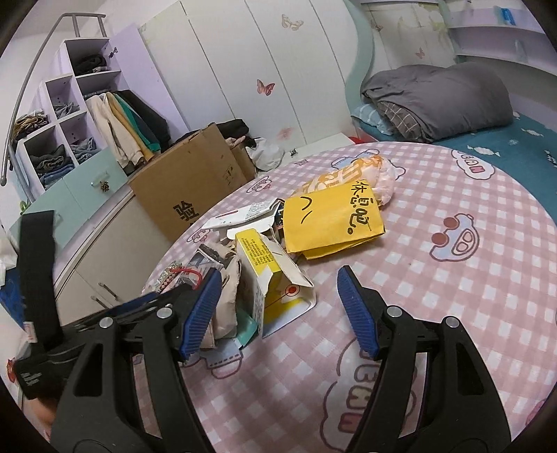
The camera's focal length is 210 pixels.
Looking at the yellow paper bag near (331,223) and the pink checked tablecloth near (453,279), what sits nearer the lens is the pink checked tablecloth.
The surface at (297,170) is farther from the camera than the yellow carton near (275,279) by 24.6 cm.
The surface at (221,61) appears at a camera distance of 112.6 cm.
Measured from the camera, the surface at (269,42) is 106.2 cm away.
In camera coordinates, the surface at (178,64) has a depth of 110.1 cm.
